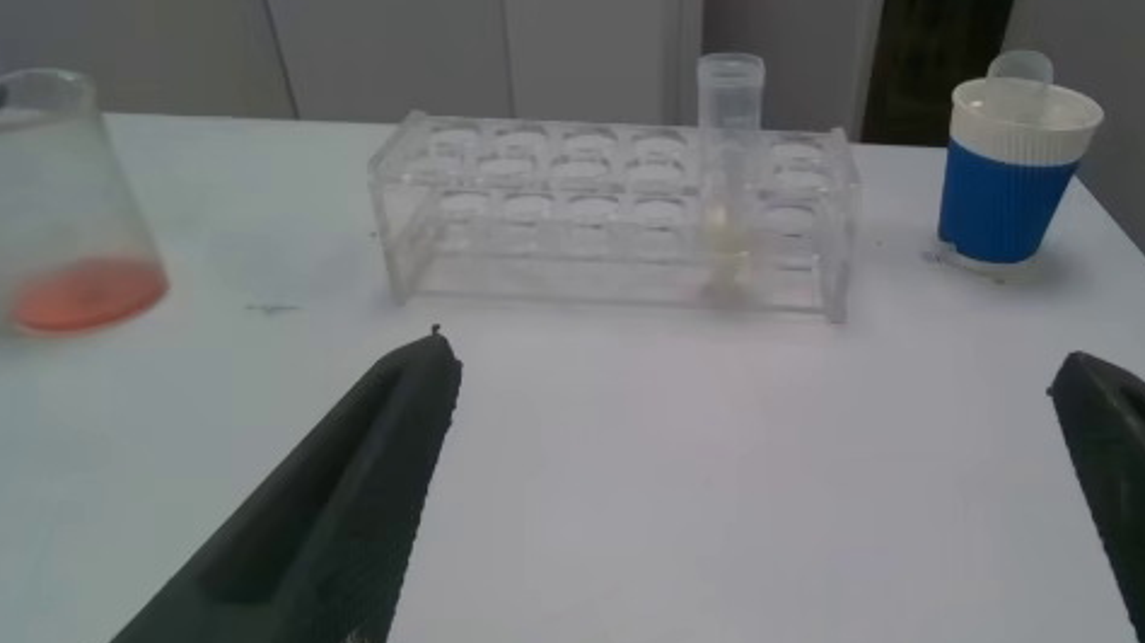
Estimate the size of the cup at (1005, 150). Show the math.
Real size ≈ 11.5 cm
Edge pixels: (952, 260), (1049, 63)
Apparent size = √((1049 − 952)² + (260 − 63)²) = 220 px
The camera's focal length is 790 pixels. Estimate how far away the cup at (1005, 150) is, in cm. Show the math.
Distance = focal length × real size ÷ apparent size = 790 × 11.5 ÷ 220 = 41.3 cm
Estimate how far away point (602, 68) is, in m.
1.157
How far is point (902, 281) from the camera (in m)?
0.450
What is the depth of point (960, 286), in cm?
44.7
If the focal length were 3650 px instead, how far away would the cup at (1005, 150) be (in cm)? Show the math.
Distance = focal length × real size ÷ apparent size = 3650 × 11.5 ÷ 220 = 190.8 cm
